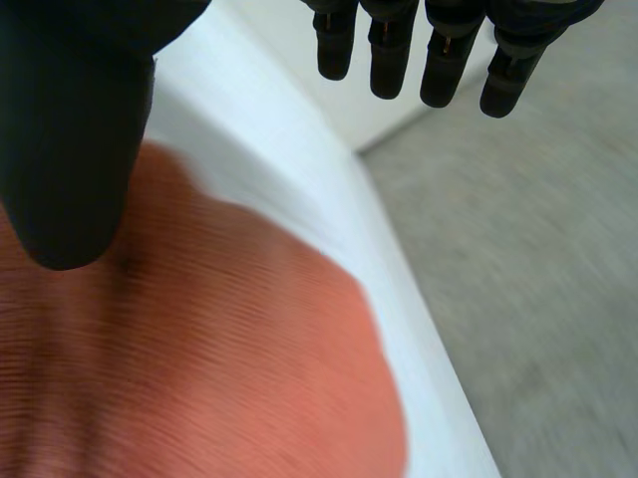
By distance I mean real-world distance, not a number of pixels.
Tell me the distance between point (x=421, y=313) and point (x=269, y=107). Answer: 41.5 cm
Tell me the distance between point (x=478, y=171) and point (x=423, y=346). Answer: 39.5 cm
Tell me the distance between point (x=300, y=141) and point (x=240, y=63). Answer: 13.4 cm
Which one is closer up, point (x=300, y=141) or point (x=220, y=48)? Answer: point (x=220, y=48)
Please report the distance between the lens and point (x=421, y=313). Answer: 67.0 cm
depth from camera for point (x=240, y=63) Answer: 53.0 cm
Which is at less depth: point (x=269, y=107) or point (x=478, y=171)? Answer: point (x=269, y=107)
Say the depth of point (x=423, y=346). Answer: 56.9 cm
